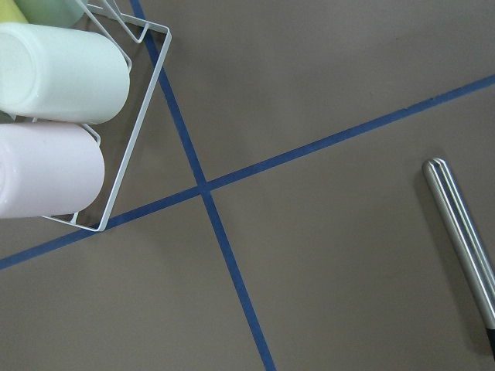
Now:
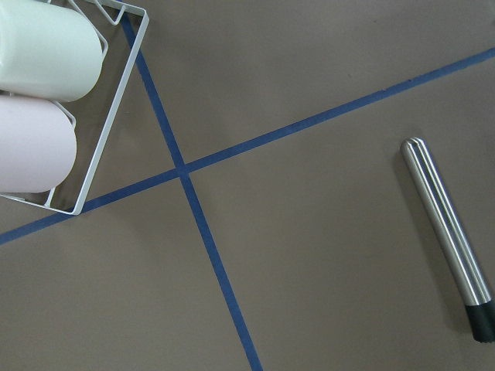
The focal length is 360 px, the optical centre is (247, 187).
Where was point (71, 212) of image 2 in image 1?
[96, 229]
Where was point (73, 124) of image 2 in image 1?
[98, 141]
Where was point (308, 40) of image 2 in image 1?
[330, 58]
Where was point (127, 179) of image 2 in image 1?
[150, 196]
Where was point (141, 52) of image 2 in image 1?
[163, 69]
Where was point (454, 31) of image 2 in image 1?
[478, 48]
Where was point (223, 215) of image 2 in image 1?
[243, 233]
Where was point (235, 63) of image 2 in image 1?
[257, 81]
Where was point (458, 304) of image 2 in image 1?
[479, 327]
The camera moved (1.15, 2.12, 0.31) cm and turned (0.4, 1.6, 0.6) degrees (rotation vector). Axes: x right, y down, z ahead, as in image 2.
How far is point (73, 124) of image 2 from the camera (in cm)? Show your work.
Same point in image 1: (98, 141)
Lens distortion: small
Corrected for the turn = (98, 141) rotated by (-0.4, -1.6, -0.6) degrees = (86, 145)
Shift in y = 145 − 124 = 21 px
Pixels from centre = 145 − 187 = -42 px
Depth = (focal length × move down − pixels from centre × move ahead) / shift = (360 × 2.12 − (-42) × 0.31) / 21 = (763.2 − (-13.02)) / 21 = 776.22 / 21 = 37.0 cm
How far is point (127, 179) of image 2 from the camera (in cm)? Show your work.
Same point in image 1: (150, 196)
Lens distortion: small
Corrected for the turn = (150, 196) rotated by (-0.4, -1.6, -0.6) degrees = (139, 200)
Shift in y = 200 − 179 = 21 px
Pixels from centre = 200 − 187 = 13 px
Depth = (focal length × move down − pixels from centre × move ahead) / shift = (360 × 2.12 − 13 × 0.31) / 21 = (763.2 − 4.03) / 21 = 759.17 / 21 = 36.2 cm
